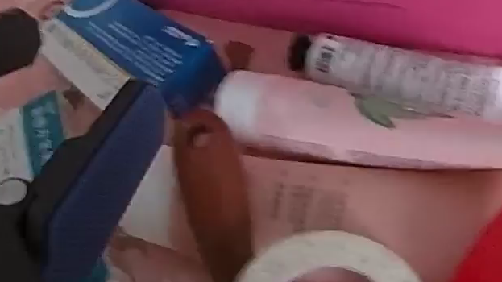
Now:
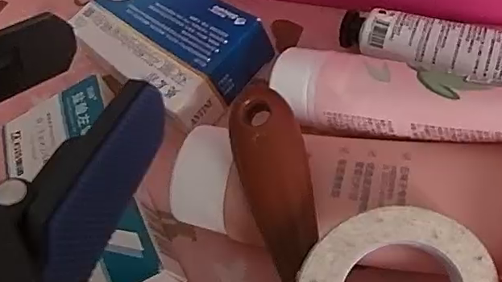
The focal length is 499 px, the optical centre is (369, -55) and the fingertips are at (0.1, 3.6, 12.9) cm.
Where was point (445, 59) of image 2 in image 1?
[390, 85]
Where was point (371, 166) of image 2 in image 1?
[309, 190]
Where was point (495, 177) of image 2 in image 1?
[429, 205]
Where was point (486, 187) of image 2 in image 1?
[419, 214]
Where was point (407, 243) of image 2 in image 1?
[338, 266]
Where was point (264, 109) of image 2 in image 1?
[205, 132]
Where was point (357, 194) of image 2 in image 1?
[294, 217]
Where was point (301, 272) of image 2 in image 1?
out of view
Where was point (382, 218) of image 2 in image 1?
[313, 242]
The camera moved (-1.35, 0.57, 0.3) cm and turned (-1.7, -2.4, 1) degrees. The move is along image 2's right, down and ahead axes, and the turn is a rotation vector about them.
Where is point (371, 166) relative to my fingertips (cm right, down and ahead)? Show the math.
Match in image 1: (309, 190)
Lens distortion: too large to triangulate
Depth ≈ 15.8 cm
Right of the camera ≈ 0.1 cm
Down from the camera ≈ 7.6 cm
Offset = (right, down, depth) - fingertips = (0.1, 7.6, 15.8) - (0.1, 3.6, 12.9) = (0.0, 4.0, 2.9) cm
If I closed now, would that point be between the fingertips? no
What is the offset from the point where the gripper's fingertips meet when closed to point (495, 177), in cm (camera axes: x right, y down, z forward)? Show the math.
Match in image 1: (429, 205)
Lens distortion: too large to triangulate
Depth ≈ 15.2 cm
Right of the camera ≈ 4.3 cm
Down from the camera ≈ 7.9 cm
Offset = (right, down, depth) - fingertips = (4.3, 7.9, 15.2) - (0.1, 3.6, 12.9) = (4.2, 4.3, 2.3) cm
If I closed now, would that point be between the fingertips? no
